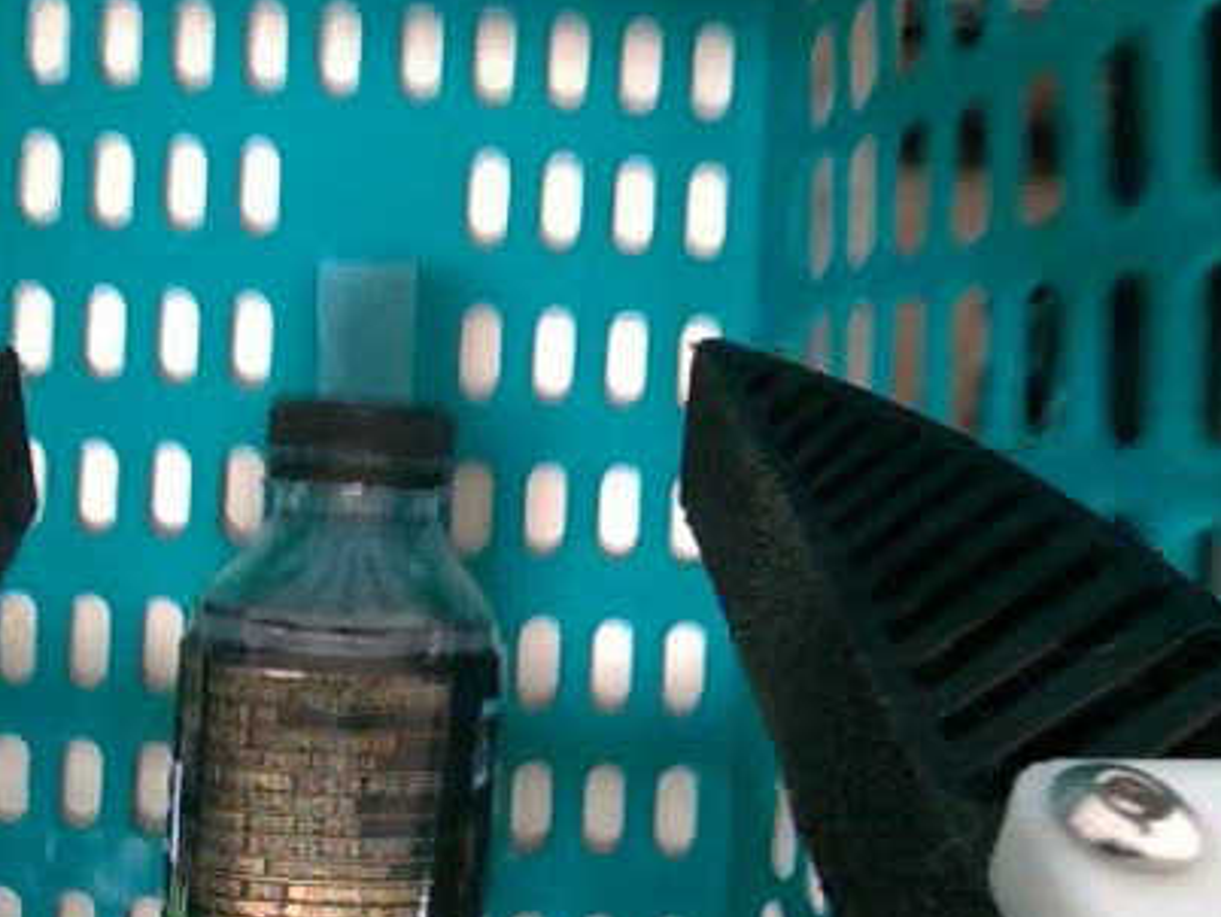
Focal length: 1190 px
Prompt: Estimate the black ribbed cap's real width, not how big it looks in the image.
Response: 16 mm

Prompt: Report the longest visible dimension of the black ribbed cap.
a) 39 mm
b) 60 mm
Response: a) 39 mm

